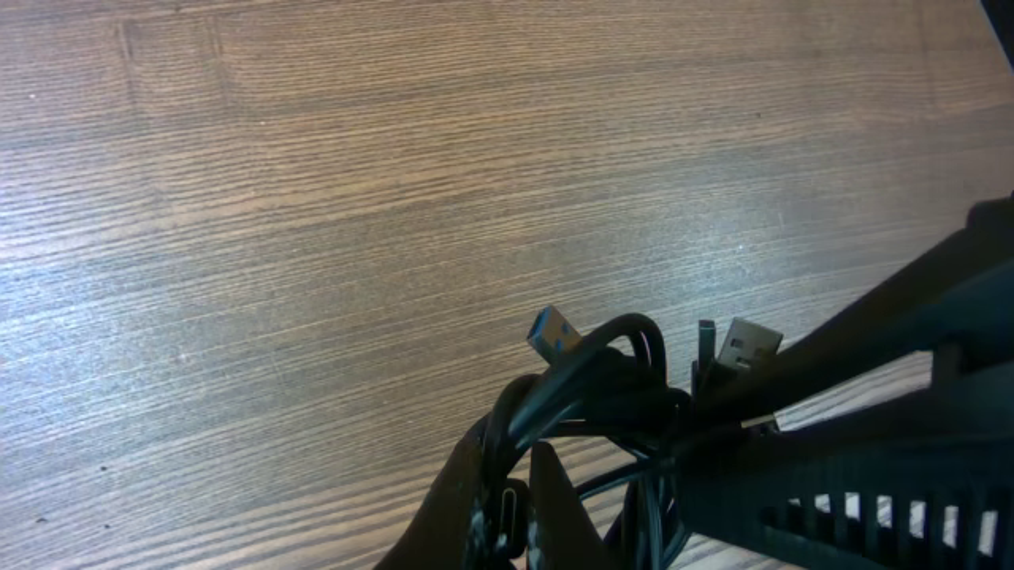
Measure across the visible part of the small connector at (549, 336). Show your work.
True size ≈ 1.1 cm
Endpoints: (535, 350), (566, 320)
Apparent size = √((566 - 535)² + (350 - 320)²) = 43 px
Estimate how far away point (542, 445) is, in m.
0.09
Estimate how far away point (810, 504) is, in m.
0.10
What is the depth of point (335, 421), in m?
0.23
